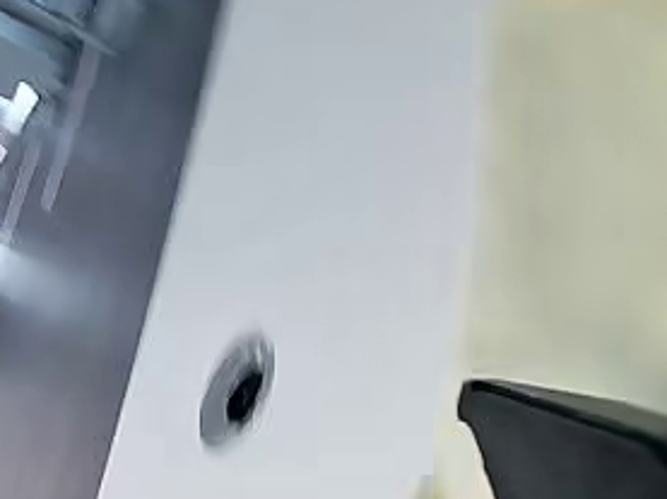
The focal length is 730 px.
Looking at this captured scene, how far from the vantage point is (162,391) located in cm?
47.4

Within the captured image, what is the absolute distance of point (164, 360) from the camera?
0.49m

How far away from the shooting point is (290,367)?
0.37 m

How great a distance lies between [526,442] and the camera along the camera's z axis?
0.09 metres
